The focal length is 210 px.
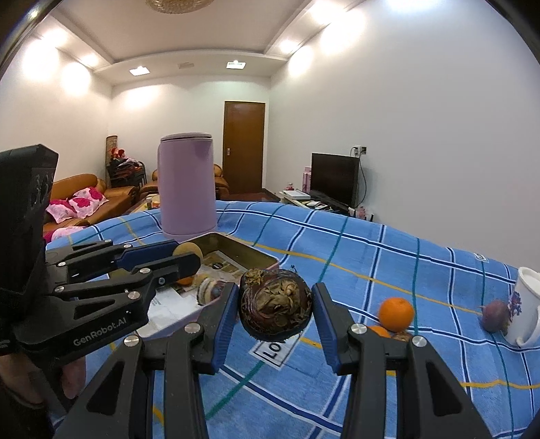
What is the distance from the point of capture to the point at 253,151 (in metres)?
4.385

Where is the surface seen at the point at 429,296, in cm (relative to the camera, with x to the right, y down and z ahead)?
(24.9, 11.6, 24.4)

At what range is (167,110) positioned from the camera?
11.653 feet

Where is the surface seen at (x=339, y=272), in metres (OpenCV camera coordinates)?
(0.110, 0.083, 0.310)

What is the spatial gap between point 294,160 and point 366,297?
3010 mm

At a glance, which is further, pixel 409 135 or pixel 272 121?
pixel 272 121

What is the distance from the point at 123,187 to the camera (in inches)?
118.20

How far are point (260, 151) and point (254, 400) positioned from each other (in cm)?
461.0

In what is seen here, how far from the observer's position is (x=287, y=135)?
10.815ft

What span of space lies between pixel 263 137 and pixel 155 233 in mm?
4311

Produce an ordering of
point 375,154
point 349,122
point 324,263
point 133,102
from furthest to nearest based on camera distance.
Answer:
point 133,102, point 349,122, point 375,154, point 324,263

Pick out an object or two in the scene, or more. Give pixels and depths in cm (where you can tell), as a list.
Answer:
- dark purple wrinkled fruit (275, 308): 9.8 cm
- small purple fruit (494, 315)
- white mug (527, 306)
- tin (251, 253): 30.4 cm

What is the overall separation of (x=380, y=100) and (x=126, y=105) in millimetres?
4575

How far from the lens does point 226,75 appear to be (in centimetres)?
369.5

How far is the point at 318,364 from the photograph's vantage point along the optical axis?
162 millimetres

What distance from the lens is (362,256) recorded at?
0.335m

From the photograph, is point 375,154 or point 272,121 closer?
point 375,154

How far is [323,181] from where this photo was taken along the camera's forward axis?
2.113m
